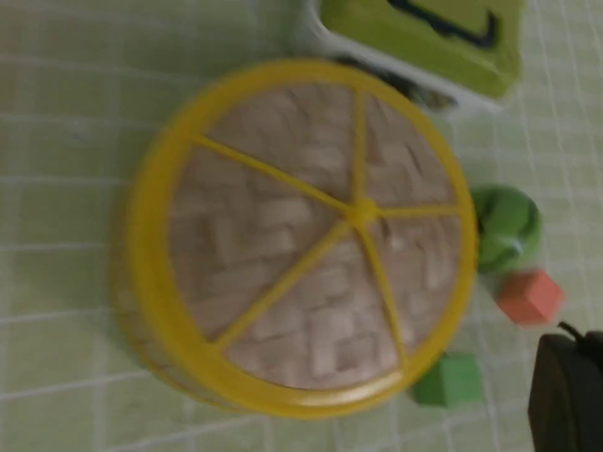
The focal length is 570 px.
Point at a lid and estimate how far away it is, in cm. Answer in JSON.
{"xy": [249, 226], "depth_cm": 29.2}
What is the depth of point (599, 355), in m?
0.104
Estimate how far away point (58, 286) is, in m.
0.331
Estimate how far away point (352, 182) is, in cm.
32.9
